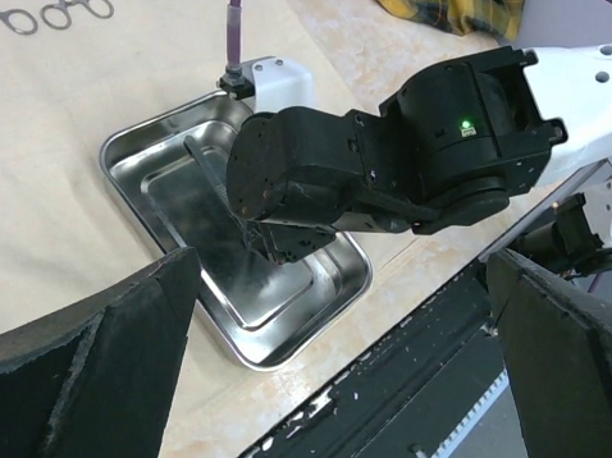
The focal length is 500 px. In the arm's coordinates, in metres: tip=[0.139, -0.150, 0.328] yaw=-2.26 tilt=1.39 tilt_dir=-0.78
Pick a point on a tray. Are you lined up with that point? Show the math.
Tray: at (266, 308)
Spot straight below the gripper: (174, 391)
Error right in the image ≈ 0.072 m
Error up in the image ≈ 0.076 m
Image right, in the arm's axes = (cos(yaw), sin(yaw)) = (cos(-2.26), sin(-2.26)) = (-0.636, -0.772)
Image up, in the arm's axes = (-sin(yaw), cos(yaw)) = (0.772, -0.636)
Move = error right × image right + error up × image up = 0.072 × (-0.636, -0.772) + 0.076 × (0.772, -0.636) = (0.013, -0.104) m
New position = tip + move = (0.139, -0.150) + (0.013, -0.104) = (0.152, -0.254) m
Length of the move = √(0.013² + (-0.104)²) = 0.105 m
Lined up (within 0.02 m)? 0.105 ≥ 0.02, so no
